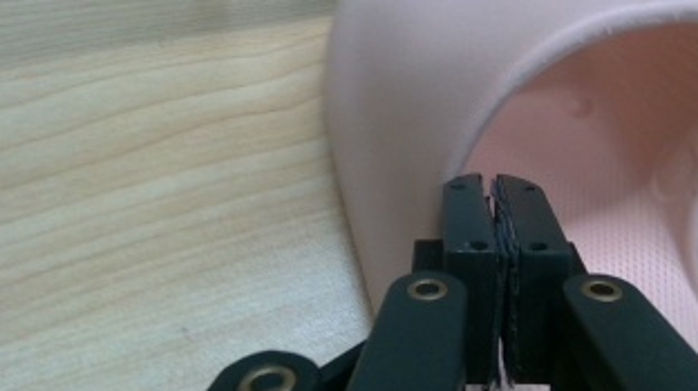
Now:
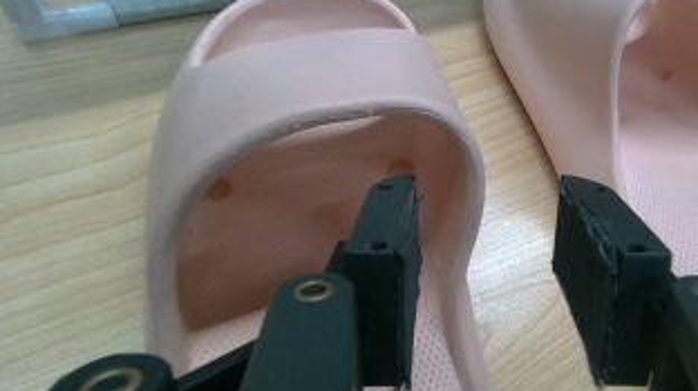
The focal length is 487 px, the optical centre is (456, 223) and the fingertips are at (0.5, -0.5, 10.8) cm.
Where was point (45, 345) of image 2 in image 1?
[235, 257]
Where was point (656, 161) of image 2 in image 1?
out of view
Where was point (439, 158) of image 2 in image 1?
[664, 92]
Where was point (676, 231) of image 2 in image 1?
out of view
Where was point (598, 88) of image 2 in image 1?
out of view
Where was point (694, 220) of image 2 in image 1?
out of view
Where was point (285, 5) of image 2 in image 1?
out of view
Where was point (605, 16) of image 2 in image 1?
out of view
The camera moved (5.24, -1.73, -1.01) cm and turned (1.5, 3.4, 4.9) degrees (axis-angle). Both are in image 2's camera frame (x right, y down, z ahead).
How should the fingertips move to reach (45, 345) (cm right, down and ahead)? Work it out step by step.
Same point in image 1: (235, 257)
Lens distortion: small
With the camera's turn undone = (235, 257) rotated by (-1.5, -3.4, -4.9) degrees = (203, 292)
Shift in x = 203 - 45 = 158 px
Pixels from centre = 203 - 456 = -253 px
Depth = (focal length × move right - pixels from centre × move ahead) / shift = (487 × 5.24 - (-253) × (-1.01)) / 158 = (2551.88 - 255.53) / 158 = 2296.35 / 158 = 14.5 cm
Right of the camera ≈ -12.4 cm
Down from the camera ≈ 3.7 cm
Offset = (right, down, depth) - fingertips = (-12.4, 3.7, 14.5) - (0.5, -0.5, 10.8) = (-12.9, 4.2, 3.7) cm
Between the fingers? no
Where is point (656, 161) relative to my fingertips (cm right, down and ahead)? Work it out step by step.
Same point in image 1: out of view, so can't triangulate
Depth ≈ 21.1 cm
Right of the camera = (x - centre x) × depth / focal length = (656 - 456) × 21.1 / 487 = 8.7 cm
Down from the camera = (y - centre y) × depth / focal length = (161 - 223) × 21.1 / 487 = -2.7 cm
Offset = (right, down, depth) - fingertips = (8.7, -2.7, 21.1) - (0.5, -0.5, 10.8) = (8.2, -2.2, 10.3) cm
Between the fingers? no
